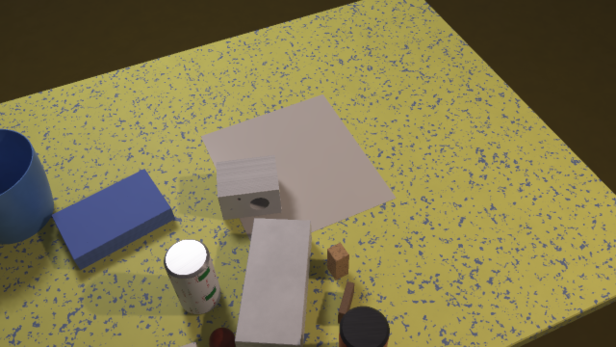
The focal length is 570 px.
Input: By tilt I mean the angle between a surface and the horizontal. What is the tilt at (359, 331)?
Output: 0°
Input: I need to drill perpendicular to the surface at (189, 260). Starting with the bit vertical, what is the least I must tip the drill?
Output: 0°
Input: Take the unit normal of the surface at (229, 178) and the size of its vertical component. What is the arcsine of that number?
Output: 90°
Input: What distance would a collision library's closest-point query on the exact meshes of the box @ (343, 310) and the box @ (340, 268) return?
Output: 2.7 centimetres
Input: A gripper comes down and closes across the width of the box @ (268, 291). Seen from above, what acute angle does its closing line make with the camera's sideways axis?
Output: 6°
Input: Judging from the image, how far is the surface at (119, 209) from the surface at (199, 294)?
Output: 24.7 centimetres
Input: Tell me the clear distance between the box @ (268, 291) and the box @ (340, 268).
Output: 2.9 centimetres
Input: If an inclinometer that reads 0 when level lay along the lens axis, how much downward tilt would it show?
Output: 51°
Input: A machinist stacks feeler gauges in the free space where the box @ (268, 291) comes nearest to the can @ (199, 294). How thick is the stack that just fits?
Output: 4.4 centimetres
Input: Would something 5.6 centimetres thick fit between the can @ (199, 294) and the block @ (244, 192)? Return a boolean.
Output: true
